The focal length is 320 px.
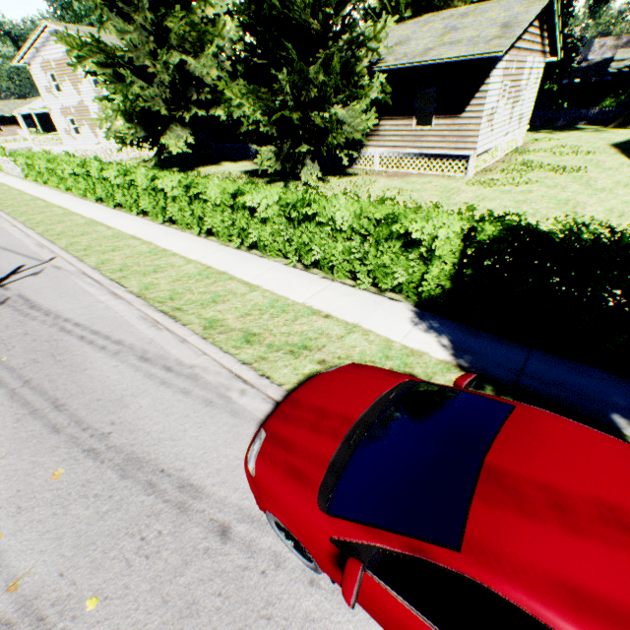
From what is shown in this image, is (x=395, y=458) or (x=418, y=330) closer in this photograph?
(x=395, y=458)

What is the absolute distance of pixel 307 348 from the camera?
213 inches

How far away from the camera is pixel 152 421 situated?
4.51 m

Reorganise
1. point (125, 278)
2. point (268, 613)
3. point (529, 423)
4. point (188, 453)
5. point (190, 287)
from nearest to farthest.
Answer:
point (529, 423), point (268, 613), point (188, 453), point (190, 287), point (125, 278)

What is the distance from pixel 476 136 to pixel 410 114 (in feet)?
10.8

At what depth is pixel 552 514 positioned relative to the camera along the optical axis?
179 centimetres

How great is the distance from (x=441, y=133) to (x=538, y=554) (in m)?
16.9

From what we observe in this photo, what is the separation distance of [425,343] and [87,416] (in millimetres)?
5390

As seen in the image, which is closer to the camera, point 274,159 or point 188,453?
point 188,453

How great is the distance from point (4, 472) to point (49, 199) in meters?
18.2

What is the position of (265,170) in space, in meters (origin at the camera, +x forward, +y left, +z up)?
(19.03, 3.00, 8.71)

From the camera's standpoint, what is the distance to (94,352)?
5.90 metres

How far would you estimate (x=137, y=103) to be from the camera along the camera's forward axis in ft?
58.9

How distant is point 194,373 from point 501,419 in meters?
4.48

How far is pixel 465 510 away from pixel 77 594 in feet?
11.8

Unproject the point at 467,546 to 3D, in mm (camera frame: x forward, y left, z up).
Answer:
(1770, -854, -1302)

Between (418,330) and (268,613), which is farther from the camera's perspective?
(418,330)

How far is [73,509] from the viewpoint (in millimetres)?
3576

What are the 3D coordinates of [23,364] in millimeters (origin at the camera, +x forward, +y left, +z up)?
(5754, 5331, -908)

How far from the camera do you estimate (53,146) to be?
33.9m

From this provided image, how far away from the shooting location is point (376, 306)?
6332 mm

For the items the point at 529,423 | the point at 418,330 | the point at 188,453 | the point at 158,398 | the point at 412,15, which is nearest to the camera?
the point at 529,423

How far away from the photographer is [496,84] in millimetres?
13406
